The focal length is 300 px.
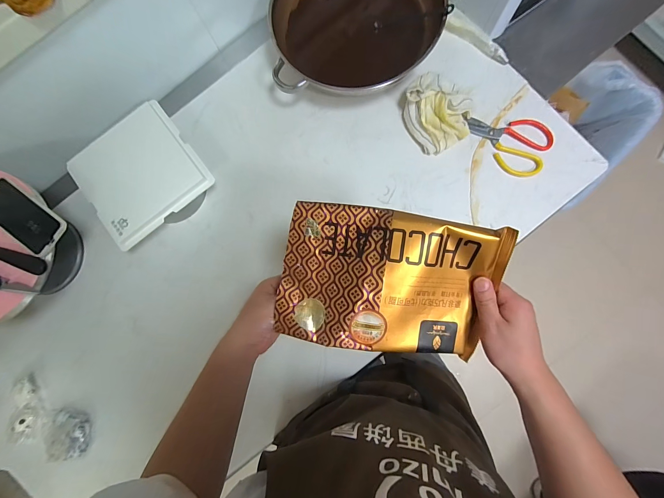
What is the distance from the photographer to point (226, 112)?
2.325 ft

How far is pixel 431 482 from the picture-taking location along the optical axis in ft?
0.927

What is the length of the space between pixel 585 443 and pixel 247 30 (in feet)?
3.292

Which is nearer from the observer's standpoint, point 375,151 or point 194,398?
point 194,398

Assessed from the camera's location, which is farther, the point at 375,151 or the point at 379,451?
the point at 375,151

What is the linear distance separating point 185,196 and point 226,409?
417mm

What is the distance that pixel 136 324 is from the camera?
26.37 inches

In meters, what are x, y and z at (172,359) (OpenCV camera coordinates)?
(-0.358, 0.250, 0.674)

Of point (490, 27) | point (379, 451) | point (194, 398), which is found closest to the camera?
point (379, 451)

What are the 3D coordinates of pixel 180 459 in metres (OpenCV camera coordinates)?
(-0.183, 0.254, 0.362)

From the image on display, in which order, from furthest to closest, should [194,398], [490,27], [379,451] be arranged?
[490,27], [194,398], [379,451]

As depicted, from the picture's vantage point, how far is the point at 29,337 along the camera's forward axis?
71.8 centimetres

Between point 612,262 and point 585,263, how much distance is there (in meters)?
0.107

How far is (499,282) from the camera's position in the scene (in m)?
0.368

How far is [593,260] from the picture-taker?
1.435 metres

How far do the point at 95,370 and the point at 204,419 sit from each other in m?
0.483

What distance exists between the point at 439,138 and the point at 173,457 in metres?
0.692

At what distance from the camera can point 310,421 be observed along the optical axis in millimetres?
439

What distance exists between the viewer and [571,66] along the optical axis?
2.244ft

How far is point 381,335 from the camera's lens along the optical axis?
368 mm

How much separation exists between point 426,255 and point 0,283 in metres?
0.736

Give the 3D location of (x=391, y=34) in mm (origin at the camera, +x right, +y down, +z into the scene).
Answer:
(139, -500, 698)
